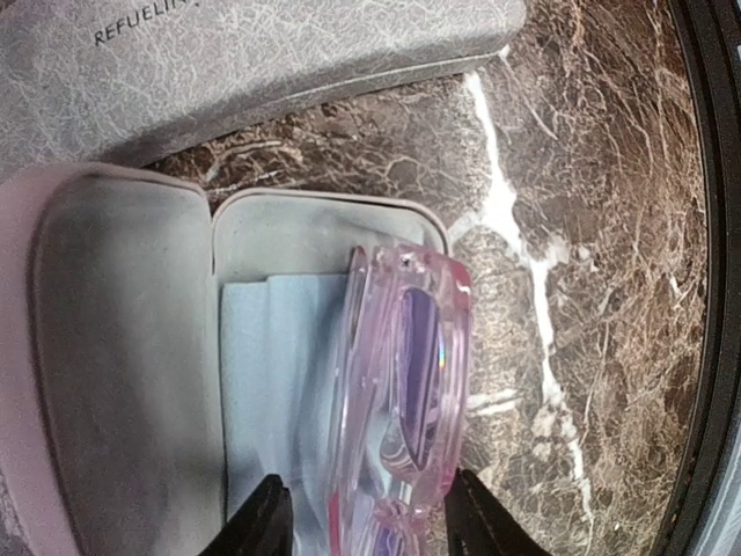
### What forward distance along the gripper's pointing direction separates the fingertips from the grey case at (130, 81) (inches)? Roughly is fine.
1

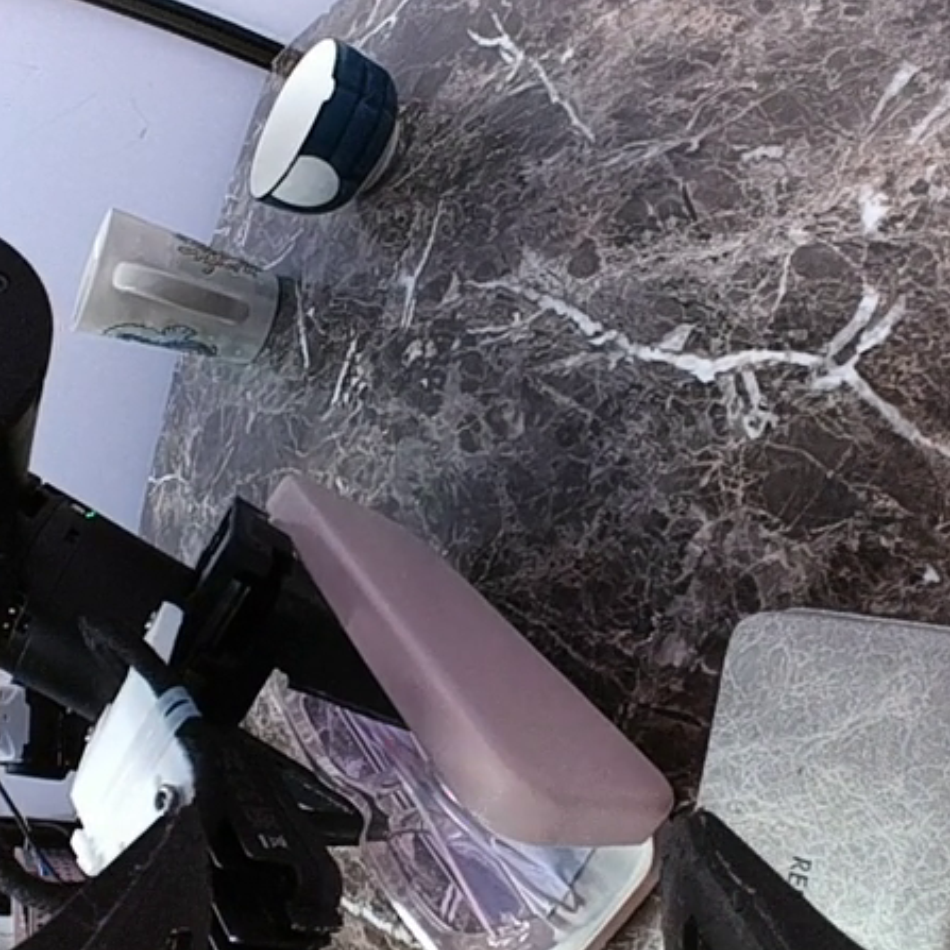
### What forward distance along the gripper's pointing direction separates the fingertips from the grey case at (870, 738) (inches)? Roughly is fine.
1

